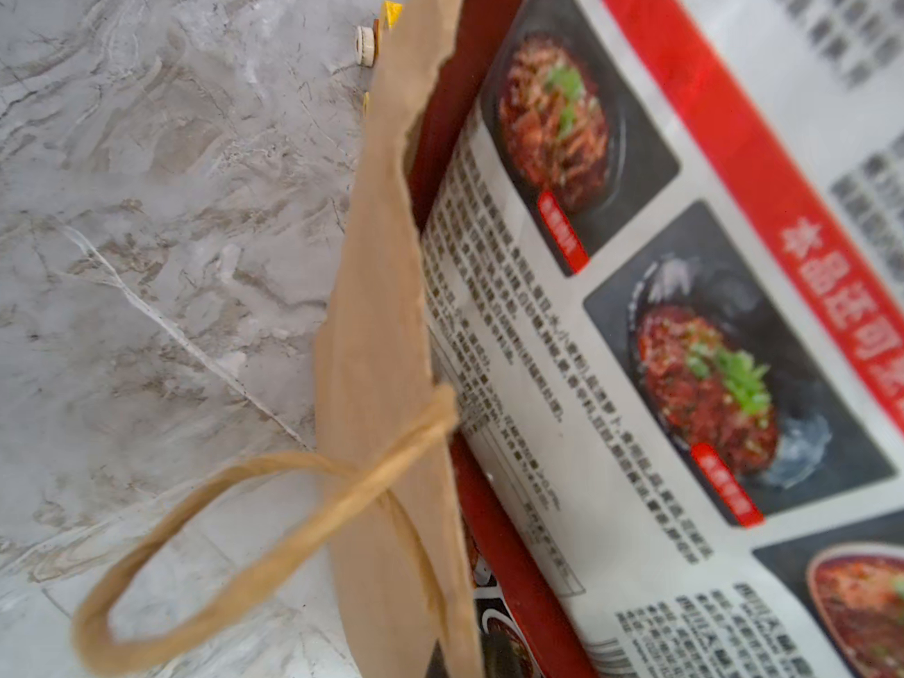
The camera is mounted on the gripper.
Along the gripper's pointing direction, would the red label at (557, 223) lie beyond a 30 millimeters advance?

No

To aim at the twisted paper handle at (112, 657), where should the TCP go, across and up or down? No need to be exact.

Jog 206 millimeters to the left and 155 millimeters down.

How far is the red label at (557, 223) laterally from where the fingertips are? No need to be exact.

Roughly 12 millimeters to the right.

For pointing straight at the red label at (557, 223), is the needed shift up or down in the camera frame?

Up from the camera's view.

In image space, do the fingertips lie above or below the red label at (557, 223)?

The fingertips appear below the red label at (557, 223) in the frame.

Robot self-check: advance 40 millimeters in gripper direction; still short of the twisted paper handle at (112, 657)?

Yes

